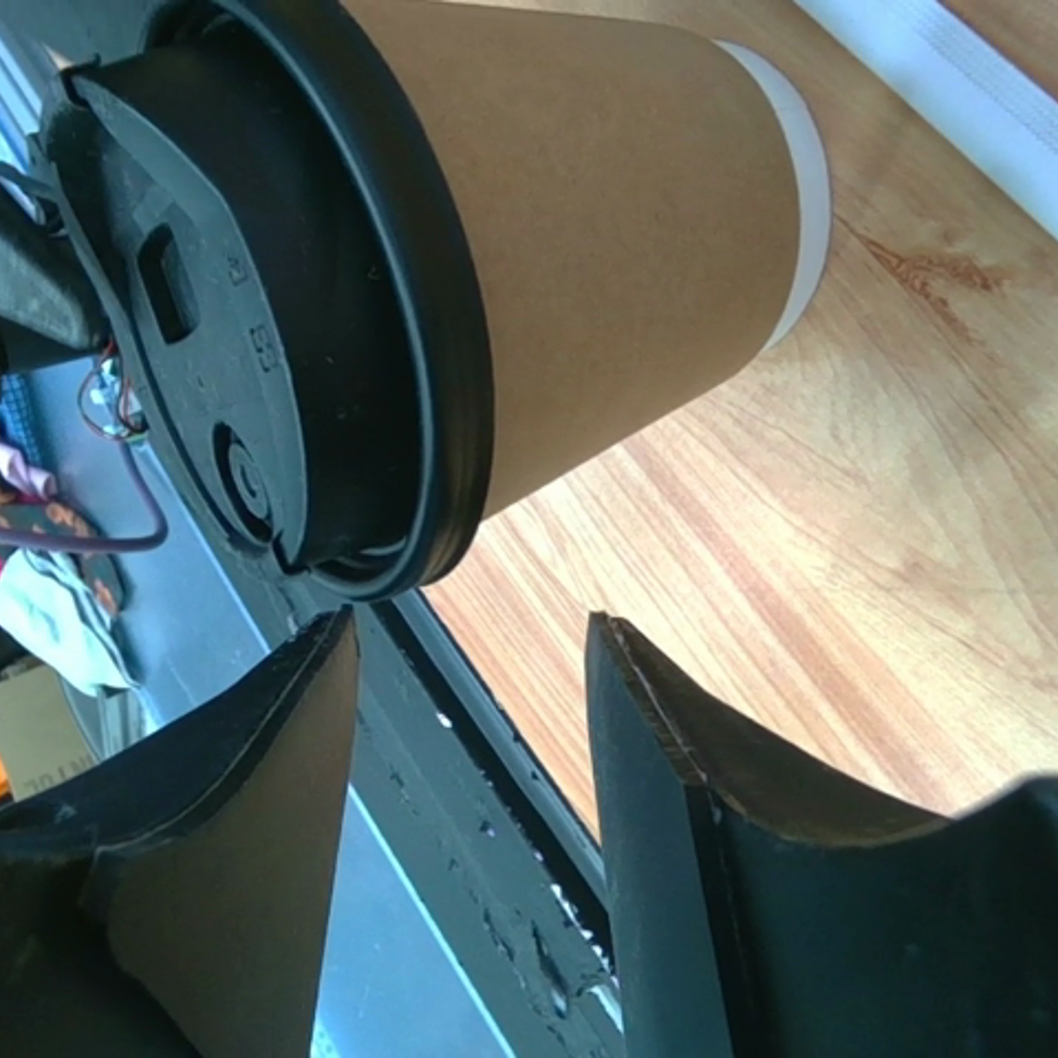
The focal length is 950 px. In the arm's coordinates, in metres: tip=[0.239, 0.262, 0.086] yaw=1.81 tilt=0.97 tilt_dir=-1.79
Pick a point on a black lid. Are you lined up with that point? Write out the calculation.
Black lid: pixel (256, 208)
Where the gripper would land if lowered straight down: (781, 493)
Error right in the image ≈ 0.000 m
Error up in the image ≈ 0.068 m
Image right, in the arm's axes = (cos(yaw), sin(yaw)) = (cos(1.81), sin(1.81)) = (-0.237, 0.972)
Image up, in the arm's axes = (-sin(yaw), cos(yaw)) = (-0.972, -0.237)
Move = error right × image right + error up × image up = 0.000 × (-0.237, 0.972) + 0.068 × (-0.972, -0.237) = (-0.066, -0.016) m
New position = tip + move = (0.239, 0.262) + (-0.066, -0.016) = (0.173, 0.246) m
Length of the move = √((-0.066)² + (-0.016)²) = 0.068 m
Lined up (within 0.02 m)? 0.068 ≥ 0.02, so no
